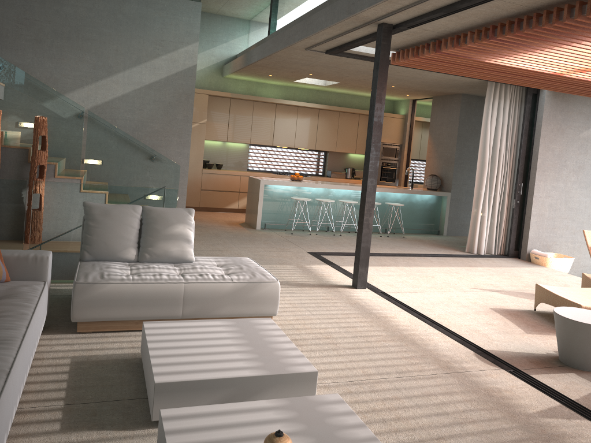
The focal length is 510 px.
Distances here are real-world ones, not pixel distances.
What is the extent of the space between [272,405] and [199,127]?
28.6ft

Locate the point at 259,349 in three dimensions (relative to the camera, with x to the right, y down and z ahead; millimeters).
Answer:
(-223, 779, 3208)

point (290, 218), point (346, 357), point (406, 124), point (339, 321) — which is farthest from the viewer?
point (406, 124)

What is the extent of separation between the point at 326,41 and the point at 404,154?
6.20 m

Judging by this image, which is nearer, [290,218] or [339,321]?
[339,321]

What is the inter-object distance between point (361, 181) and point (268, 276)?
26.4 feet

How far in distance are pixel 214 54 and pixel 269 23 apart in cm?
213

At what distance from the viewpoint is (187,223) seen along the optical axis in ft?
15.2

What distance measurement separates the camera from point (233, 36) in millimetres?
11093

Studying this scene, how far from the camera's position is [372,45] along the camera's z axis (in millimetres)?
6595

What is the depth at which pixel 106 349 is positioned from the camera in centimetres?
361

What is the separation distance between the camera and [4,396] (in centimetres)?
216

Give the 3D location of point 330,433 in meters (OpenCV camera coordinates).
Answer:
(0.15, 0.94, 2.35)

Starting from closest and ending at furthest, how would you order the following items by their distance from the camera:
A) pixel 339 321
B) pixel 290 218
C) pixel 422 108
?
pixel 339 321 → pixel 290 218 → pixel 422 108

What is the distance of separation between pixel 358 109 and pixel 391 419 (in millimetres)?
9551

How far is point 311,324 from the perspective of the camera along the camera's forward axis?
4.50 m

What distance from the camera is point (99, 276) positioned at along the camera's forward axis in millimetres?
3877

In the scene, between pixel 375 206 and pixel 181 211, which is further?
pixel 375 206

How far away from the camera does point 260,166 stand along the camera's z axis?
12.0 meters

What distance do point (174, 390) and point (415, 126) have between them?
1104 cm

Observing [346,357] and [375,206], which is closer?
[346,357]

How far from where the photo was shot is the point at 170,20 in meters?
8.12

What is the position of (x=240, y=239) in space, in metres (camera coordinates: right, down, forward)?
(-0.87, 0.28, 8.13)
